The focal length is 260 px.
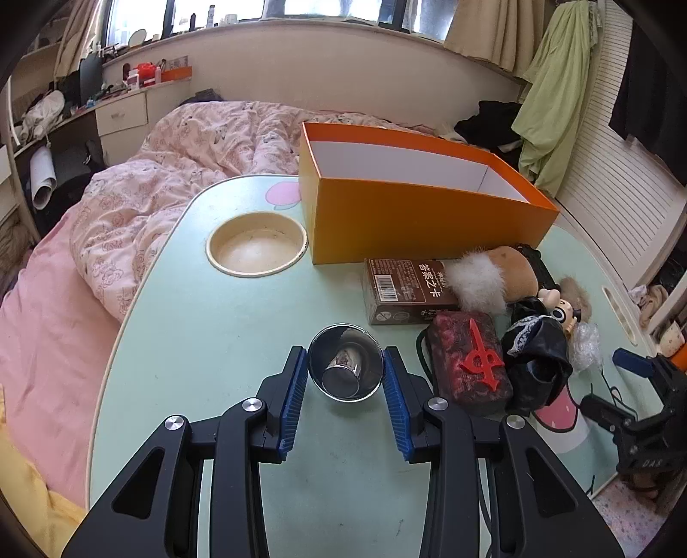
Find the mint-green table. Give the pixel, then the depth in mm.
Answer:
[193, 344], 130 mm

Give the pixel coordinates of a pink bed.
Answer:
(52, 322)

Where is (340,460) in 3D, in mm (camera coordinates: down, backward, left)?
(79, -102, 1)

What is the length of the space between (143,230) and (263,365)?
401 mm

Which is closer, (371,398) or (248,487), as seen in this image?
(248,487)

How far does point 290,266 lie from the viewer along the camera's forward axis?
0.593ft

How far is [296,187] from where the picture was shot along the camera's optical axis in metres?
0.26

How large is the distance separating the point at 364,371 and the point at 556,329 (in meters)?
0.11

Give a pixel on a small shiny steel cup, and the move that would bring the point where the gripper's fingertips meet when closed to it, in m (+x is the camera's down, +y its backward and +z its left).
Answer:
(346, 365), offset (-0.002, 0.023, -0.002)

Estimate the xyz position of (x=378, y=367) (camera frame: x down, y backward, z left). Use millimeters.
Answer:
(34, -110, -15)

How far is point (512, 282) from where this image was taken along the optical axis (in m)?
0.17

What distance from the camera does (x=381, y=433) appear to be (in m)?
0.11

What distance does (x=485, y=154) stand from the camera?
0.868 feet

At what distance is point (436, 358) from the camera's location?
0.432 feet

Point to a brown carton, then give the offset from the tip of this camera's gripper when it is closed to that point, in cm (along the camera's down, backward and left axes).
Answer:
(404, 288), offset (-3.4, -2.2, -3.7)

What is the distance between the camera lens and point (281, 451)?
0.06 metres

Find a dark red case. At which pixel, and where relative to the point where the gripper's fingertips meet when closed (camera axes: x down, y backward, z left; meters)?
[468, 365], offset (0.003, 0.018, -0.061)

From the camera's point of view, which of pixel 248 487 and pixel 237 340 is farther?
pixel 237 340

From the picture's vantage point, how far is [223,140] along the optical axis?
2.137 ft

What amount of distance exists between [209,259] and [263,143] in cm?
56.4

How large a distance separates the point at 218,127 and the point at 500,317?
87.9cm

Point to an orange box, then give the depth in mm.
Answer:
(421,215), 160 mm

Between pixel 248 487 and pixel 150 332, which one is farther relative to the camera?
pixel 150 332
